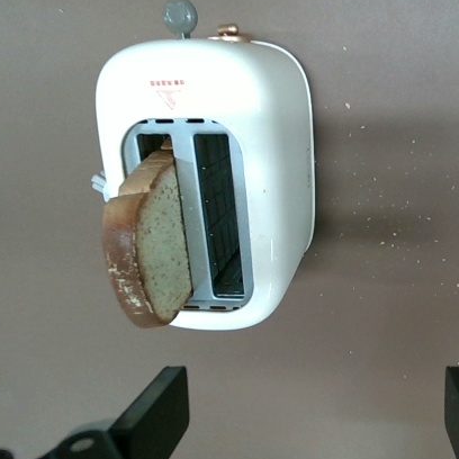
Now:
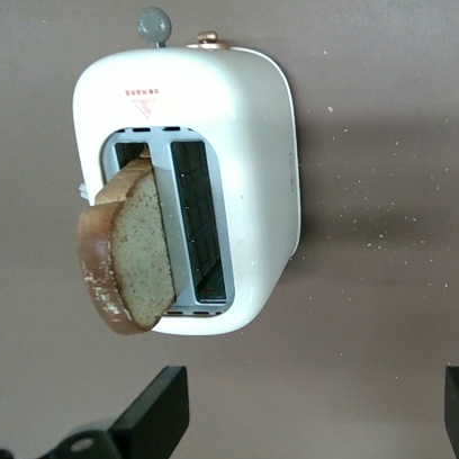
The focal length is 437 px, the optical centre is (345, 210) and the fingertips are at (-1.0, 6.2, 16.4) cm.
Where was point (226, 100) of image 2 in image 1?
[252, 93]
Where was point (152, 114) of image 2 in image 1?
[176, 105]
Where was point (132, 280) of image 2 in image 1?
[153, 273]
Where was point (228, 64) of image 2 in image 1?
[253, 57]
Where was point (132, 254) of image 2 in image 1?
[154, 247]
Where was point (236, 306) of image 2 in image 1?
[254, 301]
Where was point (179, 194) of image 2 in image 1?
[200, 187]
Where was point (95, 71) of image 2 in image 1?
[120, 61]
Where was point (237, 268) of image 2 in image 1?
[257, 263]
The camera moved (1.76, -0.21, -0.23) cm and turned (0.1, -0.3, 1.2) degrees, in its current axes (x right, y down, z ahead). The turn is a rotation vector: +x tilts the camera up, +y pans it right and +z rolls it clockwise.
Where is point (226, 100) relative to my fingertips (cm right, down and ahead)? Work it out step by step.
Match in image 1: (252, 93)
Lens distortion: small
Without the rotation = (252, 93) rotated by (-0.1, 0.3, -1.2) degrees = (252, 96)
Disparity in x = 252 - 226 = 26 px
Pixels from centre = 252 - 345 = -93 px
Depth = (focal length * move right - pixels from centre * move ahead) / disparity = (437 * 1.76 - (-93) * (-0.23)) / 26 = (769.12 - 21.39) / 26 = 747.73 / 26 = 28.8 cm
Right of the camera = (x - centre x) * depth / focal length = (226 - 345) * 28.8 / 437 = -7.8 cm
Down from the camera = (y - centre y) * depth / focal length = (100 - 210) * 28.8 / 437 = -7.2 cm
From the fingertips = (right, down, depth) - fingertips = (-7.8, -7.2, 28.8) - (-1.0, 6.2, 16.4) = (-6.8, -13.4, 12.4) cm
If I closed now, would that point be between the fingertips? no
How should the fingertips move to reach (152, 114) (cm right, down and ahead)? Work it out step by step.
Match in image 1: (176, 105)
Lens distortion: small
Without the rotation = (176, 105) rotated by (-0.1, 0.3, -1.2) degrees = (177, 110)
Disparity in x = 177 - 152 = 25 px
Pixels from centre = 177 - 345 = -168 px
Depth = (focal length * move right - pixels from centre * move ahead) / disparity = (437 * 1.76 - (-168) * (-0.23)) / 25 = (769.12 - 38.64) / 25 = 730.48 / 25 = 29.2 cm
Right of the camera = (x - centre x) * depth / focal length = (152 - 345) * 29.2 / 437 = -12.9 cm
Down from the camera = (y - centre y) * depth / focal length = (114 - 210) * 29.2 / 437 = -6.4 cm
From the fingertips = (right, down, depth) - fingertips = (-12.9, -6.4, 29.2) - (-1.0, 6.2, 16.4) = (-11.9, -12.6, 12.8) cm
If I closed now, would that point be between the fingertips? no
